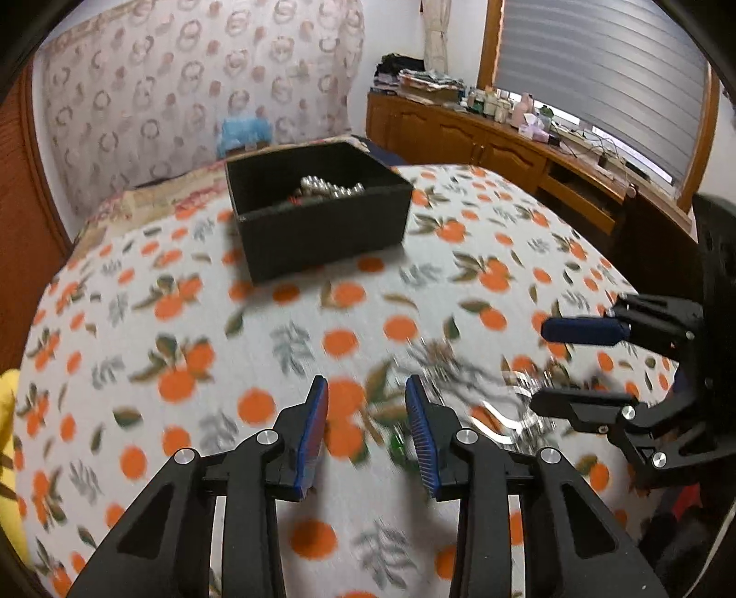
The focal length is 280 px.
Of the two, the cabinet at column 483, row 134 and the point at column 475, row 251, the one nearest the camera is the point at column 475, row 251.
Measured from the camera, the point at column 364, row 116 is 190.0 cm away.
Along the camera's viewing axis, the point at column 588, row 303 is 21.5 cm out.
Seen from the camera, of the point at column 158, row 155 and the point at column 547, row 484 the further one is the point at column 158, row 155.
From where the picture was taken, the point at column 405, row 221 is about 21.6 cm away.
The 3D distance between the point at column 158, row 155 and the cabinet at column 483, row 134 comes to 202.2 cm.
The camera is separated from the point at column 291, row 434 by 8.4 cm.
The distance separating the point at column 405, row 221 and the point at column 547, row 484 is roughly 20.2 cm.
